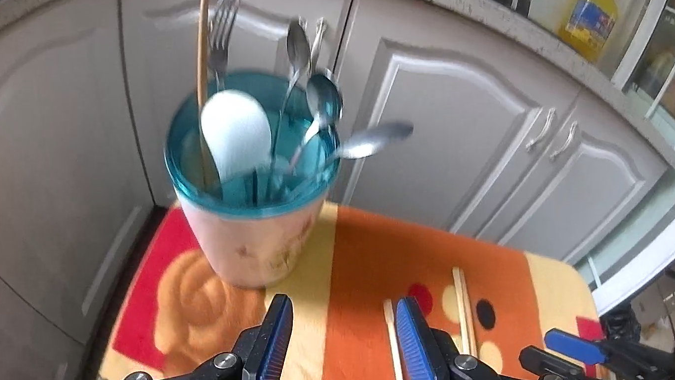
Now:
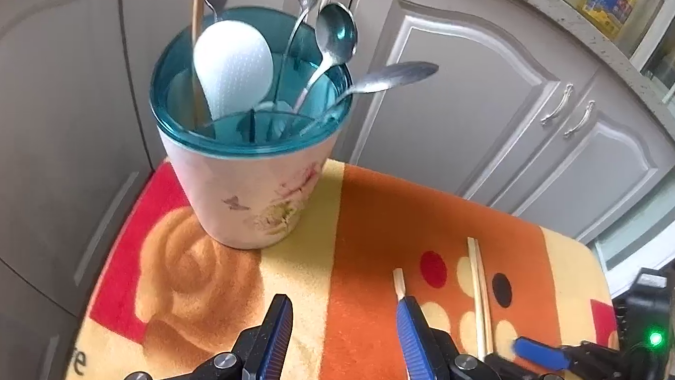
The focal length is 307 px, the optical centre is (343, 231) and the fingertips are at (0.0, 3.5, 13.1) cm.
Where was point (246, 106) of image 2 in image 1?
[249, 166]
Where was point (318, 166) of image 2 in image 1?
[314, 215]
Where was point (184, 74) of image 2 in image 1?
[193, 134]
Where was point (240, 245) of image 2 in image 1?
[247, 284]
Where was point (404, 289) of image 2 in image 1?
[394, 318]
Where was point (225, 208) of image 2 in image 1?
[234, 255]
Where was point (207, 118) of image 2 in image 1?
[215, 178]
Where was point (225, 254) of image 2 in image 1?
[233, 292]
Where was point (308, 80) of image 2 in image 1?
[302, 138]
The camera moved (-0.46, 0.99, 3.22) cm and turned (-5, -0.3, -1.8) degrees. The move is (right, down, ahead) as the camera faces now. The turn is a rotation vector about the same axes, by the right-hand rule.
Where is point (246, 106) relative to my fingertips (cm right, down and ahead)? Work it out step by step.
In image 1: (249, 166)
Lens distortion: too large to triangulate
Depth ≈ 15.9 cm
Right of the camera ≈ -5.6 cm
Down from the camera ≈ -7.2 cm
From the fingertips = (right, down, depth) − fingertips = (-5.6, -7.2, 15.9) − (0.0, 3.5, 13.1) = (-5.6, -10.7, 2.8) cm
Would the fingertips close on that exact spot? no
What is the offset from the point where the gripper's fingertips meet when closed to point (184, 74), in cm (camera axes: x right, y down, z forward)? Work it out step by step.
In image 1: (193, 134)
Lens distortion: too large to triangulate
Depth ≈ 15.6 cm
Right of the camera ≈ -10.0 cm
Down from the camera ≈ -10.0 cm
From the fingertips = (right, down, depth) − fingertips = (-10.0, -10.0, 15.6) − (0.0, 3.5, 13.1) = (-10.0, -13.5, 2.5) cm
Would the fingertips close on that exact spot? no
